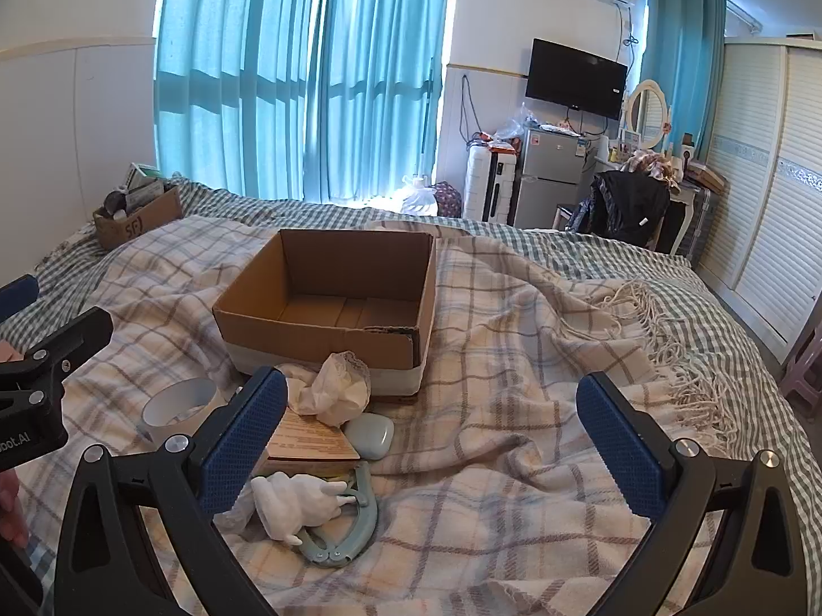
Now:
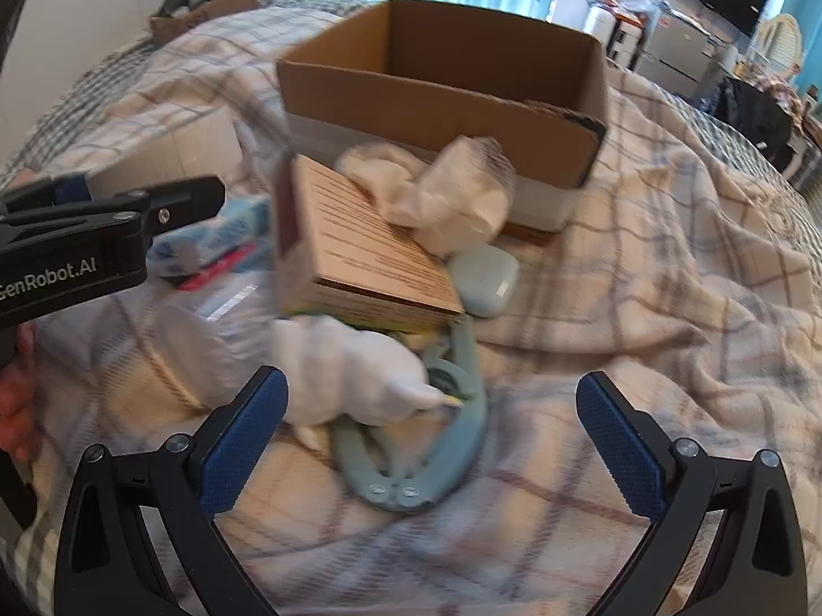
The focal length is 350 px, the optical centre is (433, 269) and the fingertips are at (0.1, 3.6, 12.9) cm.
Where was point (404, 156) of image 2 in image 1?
[300, 372]
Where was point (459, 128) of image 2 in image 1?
[331, 347]
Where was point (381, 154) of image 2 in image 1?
[286, 373]
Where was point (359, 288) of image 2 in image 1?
[290, 458]
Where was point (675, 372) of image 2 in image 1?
[507, 466]
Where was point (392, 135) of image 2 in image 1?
[294, 355]
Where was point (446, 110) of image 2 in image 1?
[321, 337]
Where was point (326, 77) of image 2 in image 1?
[245, 322]
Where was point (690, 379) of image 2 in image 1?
[515, 468]
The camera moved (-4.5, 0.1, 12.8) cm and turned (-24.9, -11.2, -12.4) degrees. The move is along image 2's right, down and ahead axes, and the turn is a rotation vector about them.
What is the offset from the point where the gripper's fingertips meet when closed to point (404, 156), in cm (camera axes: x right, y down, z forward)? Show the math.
In image 1: (300, 372)
Lens distortion: too large to triangulate
Estimated depth ≈ 19.1 cm
Right of the camera ≈ -1.6 cm
Down from the camera ≈ -6.4 cm
From the fingertips = (right, down, depth) - fingertips = (-1.6, -6.4, 19.1) - (0.1, 3.6, 12.9) = (-1.7, -10.0, 6.2) cm
Would closing now pinch that exact spot? no
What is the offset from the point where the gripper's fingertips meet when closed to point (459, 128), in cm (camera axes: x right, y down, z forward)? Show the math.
In image 1: (331, 347)
Lens distortion: too large to triangulate
Estimated depth ≈ 18.5 cm
Right of the camera ≈ 1.5 cm
Down from the camera ≈ -7.9 cm
From the fingertips = (right, down, depth) - fingertips = (1.5, -7.9, 18.5) - (0.1, 3.6, 12.9) = (1.4, -11.5, 5.6) cm
Would closing now pinch that exact spot? no
